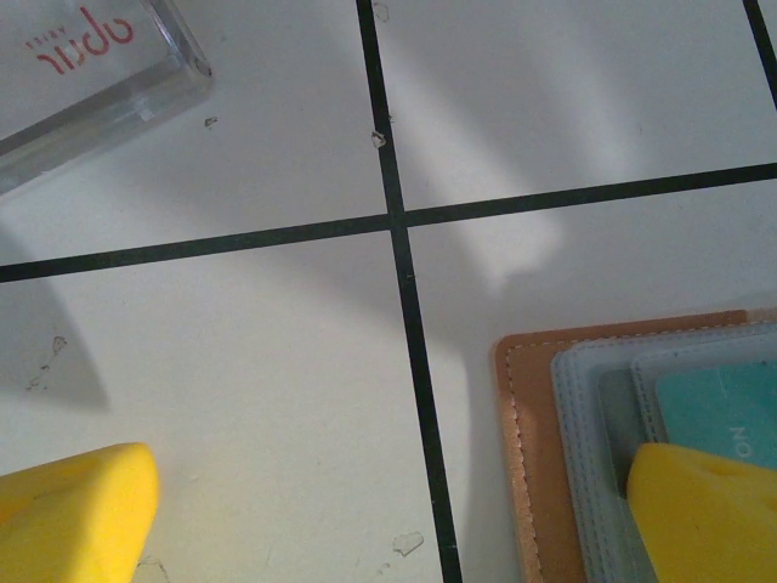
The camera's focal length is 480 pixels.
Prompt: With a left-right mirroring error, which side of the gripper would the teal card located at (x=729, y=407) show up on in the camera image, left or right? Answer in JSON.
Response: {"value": "left"}

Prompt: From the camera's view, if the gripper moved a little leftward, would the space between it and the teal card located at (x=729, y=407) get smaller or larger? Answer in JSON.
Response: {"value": "larger"}

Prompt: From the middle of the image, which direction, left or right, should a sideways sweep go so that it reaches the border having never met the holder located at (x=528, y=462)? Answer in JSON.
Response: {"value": "left"}

